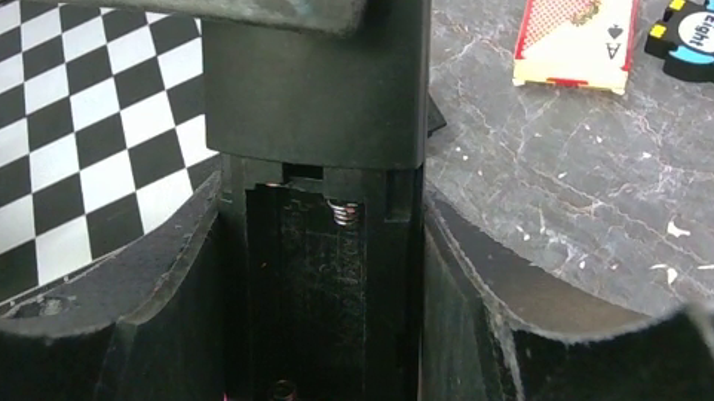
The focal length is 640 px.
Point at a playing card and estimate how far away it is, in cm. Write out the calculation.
Position in the image: (573, 49)
Opposite edges: (524, 18), (635, 28)
Apparent size = √((635 − 524)² + (28 − 18)²) = 111 px
True size ≈ 6.5 cm
Distance from the camera = focal length × true size ÷ apparent size = 640 × 6.5 ÷ 111 = 37.5 cm
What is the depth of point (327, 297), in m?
0.109
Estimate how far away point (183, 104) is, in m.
0.439
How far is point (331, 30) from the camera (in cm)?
8.8
